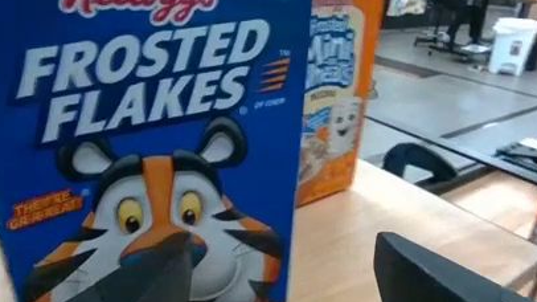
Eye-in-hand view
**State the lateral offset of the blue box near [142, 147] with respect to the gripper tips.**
left 3.3 cm

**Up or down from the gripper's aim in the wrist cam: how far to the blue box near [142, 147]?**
up 3.1 cm

